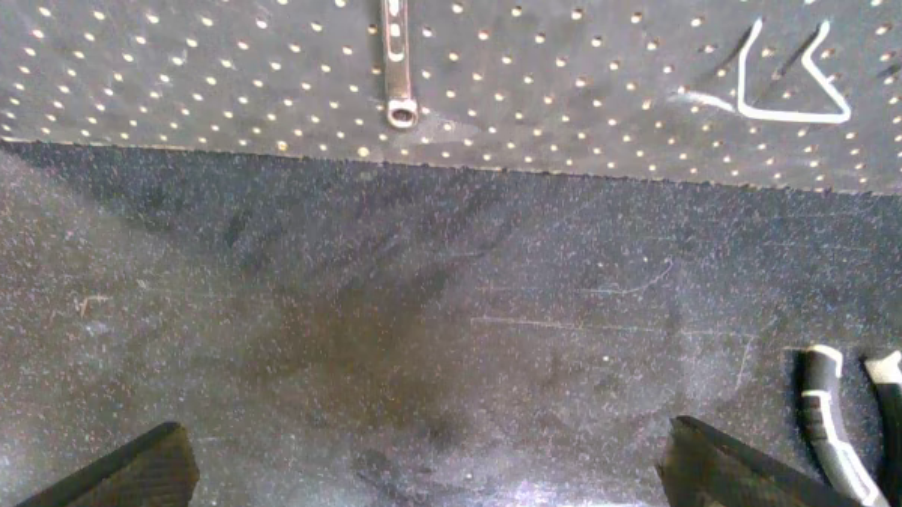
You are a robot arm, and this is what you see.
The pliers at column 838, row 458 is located 27.7 centimetres from the end effector's fingertips.
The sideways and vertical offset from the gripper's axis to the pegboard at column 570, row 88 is 6.6 centimetres right and 4.8 centimetres up.
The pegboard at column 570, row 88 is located 21.3 centimetres from the end effector's fingertips.
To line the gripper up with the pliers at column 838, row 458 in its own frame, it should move 21.3 centimetres right and 12.5 centimetres down.
